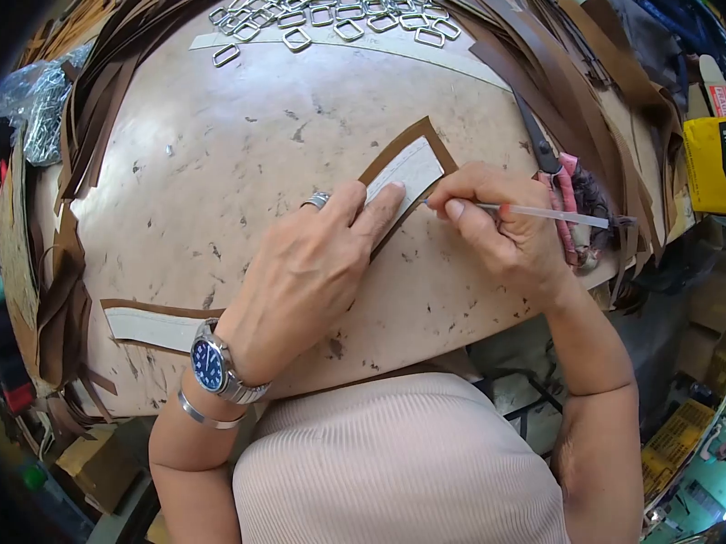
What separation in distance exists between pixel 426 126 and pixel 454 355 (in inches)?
10.61

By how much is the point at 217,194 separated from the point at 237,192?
1.7 cm

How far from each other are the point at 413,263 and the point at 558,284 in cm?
10.5

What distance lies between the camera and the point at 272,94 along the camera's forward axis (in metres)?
0.176

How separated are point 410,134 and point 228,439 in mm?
270

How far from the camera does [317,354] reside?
21.2 cm

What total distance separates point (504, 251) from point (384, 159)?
10.6 centimetres

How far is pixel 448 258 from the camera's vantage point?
204 mm

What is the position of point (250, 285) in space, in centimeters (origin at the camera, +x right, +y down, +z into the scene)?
(-6.2, 0.7, 14.5)

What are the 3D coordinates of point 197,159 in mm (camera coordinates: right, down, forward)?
(-135, -90, 183)

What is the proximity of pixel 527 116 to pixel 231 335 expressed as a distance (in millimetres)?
266

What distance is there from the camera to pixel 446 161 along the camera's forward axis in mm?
188

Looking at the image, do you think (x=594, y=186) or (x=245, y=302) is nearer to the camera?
(x=245, y=302)

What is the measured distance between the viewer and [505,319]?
0.213 meters

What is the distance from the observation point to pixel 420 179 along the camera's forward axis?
190 mm

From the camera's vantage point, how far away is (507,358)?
3.371 feet

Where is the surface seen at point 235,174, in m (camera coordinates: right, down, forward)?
(-0.097, -0.073, 0.187)

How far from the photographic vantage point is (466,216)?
0.474 ft

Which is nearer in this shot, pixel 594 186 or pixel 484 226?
pixel 484 226

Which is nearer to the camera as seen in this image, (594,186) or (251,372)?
(251,372)

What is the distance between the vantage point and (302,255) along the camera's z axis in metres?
0.139
